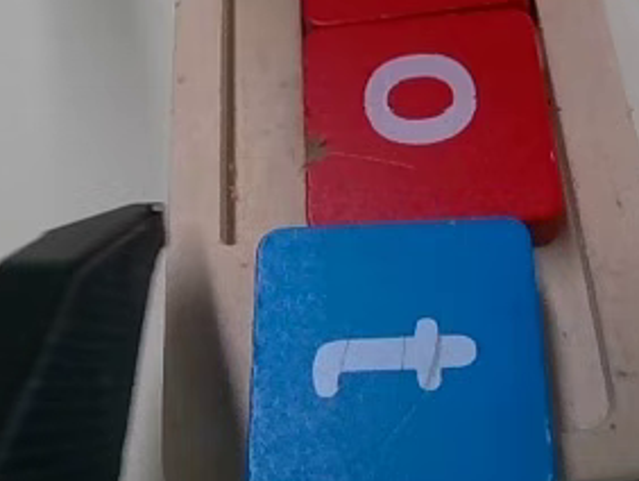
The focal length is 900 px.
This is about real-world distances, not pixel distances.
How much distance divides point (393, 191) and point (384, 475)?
0.032m

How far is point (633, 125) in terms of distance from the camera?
115mm

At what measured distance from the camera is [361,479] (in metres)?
0.086

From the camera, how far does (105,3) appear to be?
0.471 feet

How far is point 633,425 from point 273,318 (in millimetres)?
41

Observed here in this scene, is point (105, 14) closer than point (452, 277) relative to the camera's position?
No

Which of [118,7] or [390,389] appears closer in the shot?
[390,389]

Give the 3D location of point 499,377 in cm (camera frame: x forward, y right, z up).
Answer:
(8.8, 1.7, -1.3)

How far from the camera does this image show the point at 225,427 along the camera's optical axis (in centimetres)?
10.6

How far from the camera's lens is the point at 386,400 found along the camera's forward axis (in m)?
0.089

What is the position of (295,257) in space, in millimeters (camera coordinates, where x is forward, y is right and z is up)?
(96, -2, -2)

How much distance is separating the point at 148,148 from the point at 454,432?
0.218 feet

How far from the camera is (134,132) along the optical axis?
13.3 cm

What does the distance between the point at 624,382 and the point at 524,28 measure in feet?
0.144

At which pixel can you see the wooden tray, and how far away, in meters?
(205, 80), 0.127 meters

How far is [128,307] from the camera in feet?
0.288

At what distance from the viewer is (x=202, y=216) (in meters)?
0.119

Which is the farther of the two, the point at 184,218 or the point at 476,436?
the point at 184,218
